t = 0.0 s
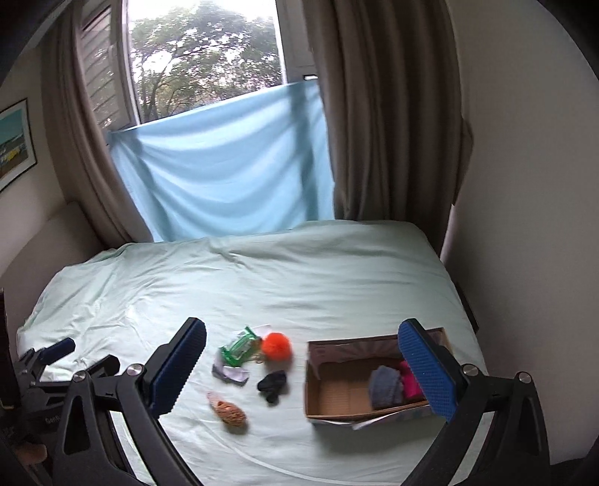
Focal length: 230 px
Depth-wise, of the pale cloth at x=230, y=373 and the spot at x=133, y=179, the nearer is the pale cloth at x=230, y=373.
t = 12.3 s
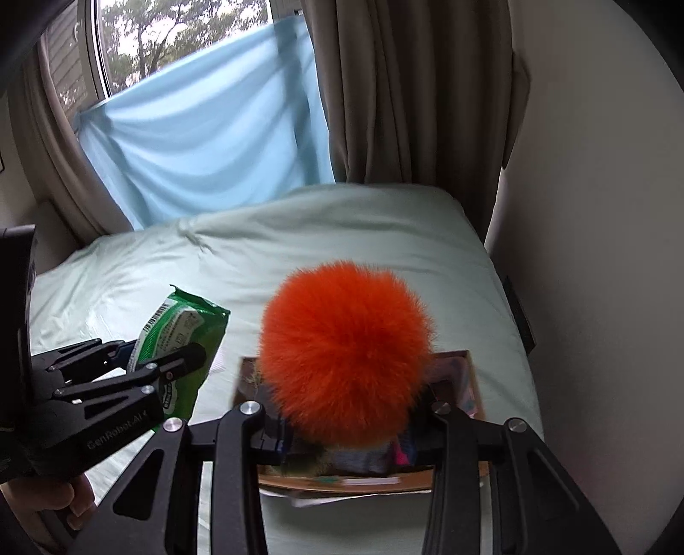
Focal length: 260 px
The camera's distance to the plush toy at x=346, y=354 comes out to 76 mm.
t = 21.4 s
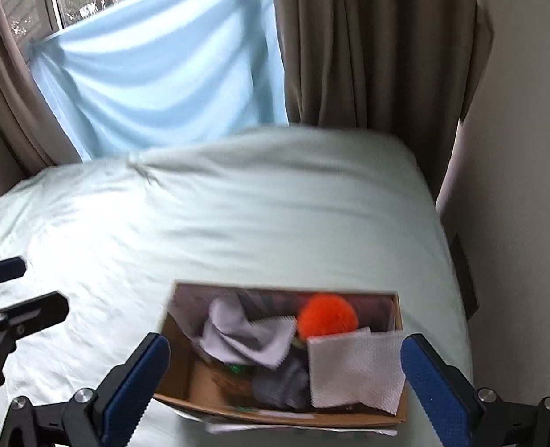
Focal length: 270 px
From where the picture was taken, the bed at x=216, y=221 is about 586 mm away.
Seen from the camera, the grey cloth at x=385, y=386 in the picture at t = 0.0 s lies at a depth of 383 mm.
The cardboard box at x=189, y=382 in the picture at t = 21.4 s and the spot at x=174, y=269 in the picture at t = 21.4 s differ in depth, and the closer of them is the cardboard box at x=189, y=382 in the picture at t = 21.4 s.
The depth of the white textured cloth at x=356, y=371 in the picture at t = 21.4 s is 260 mm.
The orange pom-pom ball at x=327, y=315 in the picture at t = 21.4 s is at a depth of 289 mm.
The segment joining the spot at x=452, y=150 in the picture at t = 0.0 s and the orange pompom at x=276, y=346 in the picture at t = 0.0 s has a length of 907 mm.
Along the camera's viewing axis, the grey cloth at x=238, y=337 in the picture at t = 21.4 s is 314 mm out.
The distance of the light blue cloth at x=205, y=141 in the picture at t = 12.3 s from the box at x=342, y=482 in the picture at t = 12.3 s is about 1115 mm.
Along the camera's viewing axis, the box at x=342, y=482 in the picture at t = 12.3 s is 251 mm out.
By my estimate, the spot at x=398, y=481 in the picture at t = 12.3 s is 240 mm from the camera.
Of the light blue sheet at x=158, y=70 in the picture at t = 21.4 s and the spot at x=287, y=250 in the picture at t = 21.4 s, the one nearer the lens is the spot at x=287, y=250 in the picture at t = 21.4 s.
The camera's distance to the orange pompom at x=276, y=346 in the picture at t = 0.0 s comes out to 520 mm.
